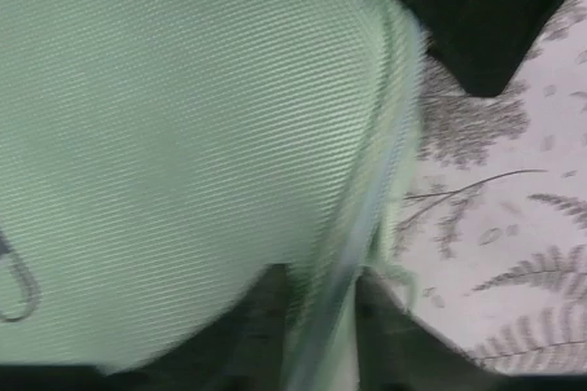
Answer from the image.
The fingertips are 0.090 m off the work surface.
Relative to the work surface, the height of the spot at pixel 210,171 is 0.098 m.
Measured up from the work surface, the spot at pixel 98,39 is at 0.098 m.
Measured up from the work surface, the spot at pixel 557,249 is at 0.000 m.
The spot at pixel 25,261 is 0.096 m above the work surface.
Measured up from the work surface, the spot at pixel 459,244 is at 0.000 m.
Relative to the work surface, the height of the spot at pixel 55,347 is 0.095 m.
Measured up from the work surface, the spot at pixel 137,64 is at 0.098 m.
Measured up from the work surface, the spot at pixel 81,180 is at 0.097 m.
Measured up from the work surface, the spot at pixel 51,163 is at 0.098 m.
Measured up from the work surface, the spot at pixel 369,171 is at 0.098 m.
